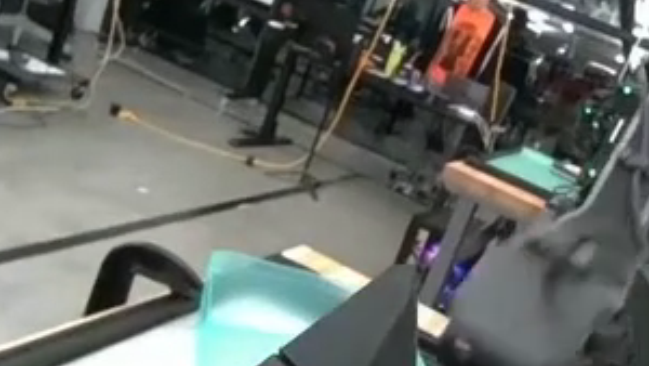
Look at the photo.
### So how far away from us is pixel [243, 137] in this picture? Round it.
~453 cm.

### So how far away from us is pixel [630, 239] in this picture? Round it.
~38 cm.

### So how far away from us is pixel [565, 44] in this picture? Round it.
~445 cm.

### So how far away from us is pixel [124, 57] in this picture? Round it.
~543 cm.

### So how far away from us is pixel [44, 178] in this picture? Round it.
~303 cm.

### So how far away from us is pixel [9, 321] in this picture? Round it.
~203 cm.

